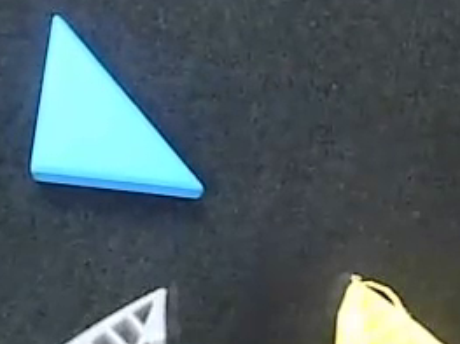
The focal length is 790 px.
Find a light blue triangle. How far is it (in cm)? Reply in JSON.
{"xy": [98, 124], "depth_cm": 15.8}
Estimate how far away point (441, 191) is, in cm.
17.3
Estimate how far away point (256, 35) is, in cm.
17.7
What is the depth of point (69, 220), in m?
0.161
